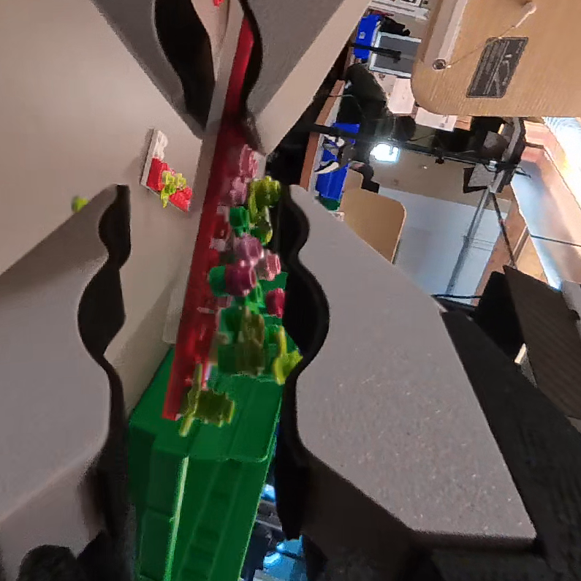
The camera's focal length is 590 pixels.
Measured in 3D, the distance from the red plate at (203, 257) to the surface at (288, 445) is six centimetres.
Measured from the camera, the red plate at (203, 257) sits behind the surface at (293, 463) by five centimetres.
From the lens, the surface at (87, 329) is about nine centimetres away.
The z-distance from the camera to the surface at (355, 21) is ten centimetres.
In this image, the depth of the surface at (288, 445) is roughly eight centimetres.
The scene depth at the surface at (479, 27) is fifty-eight centimetres.
Measured point to point, the surface at (479, 27) and the surface at (355, 21) are fifty-five centimetres apart.
